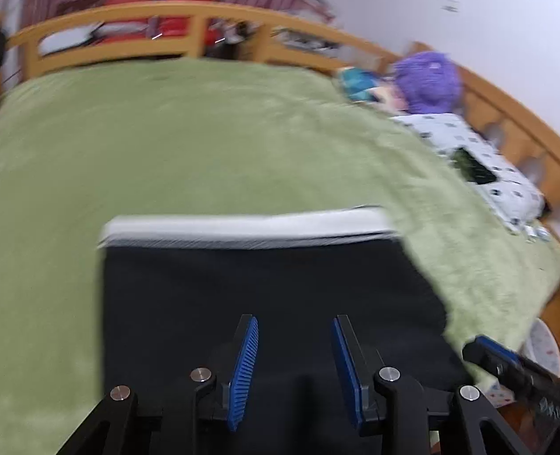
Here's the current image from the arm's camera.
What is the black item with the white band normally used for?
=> Wearing as clothing
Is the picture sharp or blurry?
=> Blurry, with ghosted edges
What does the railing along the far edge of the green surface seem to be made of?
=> Wood
Give me the range from the camera to the green blanket near x=166, y=145.
=> 448 mm
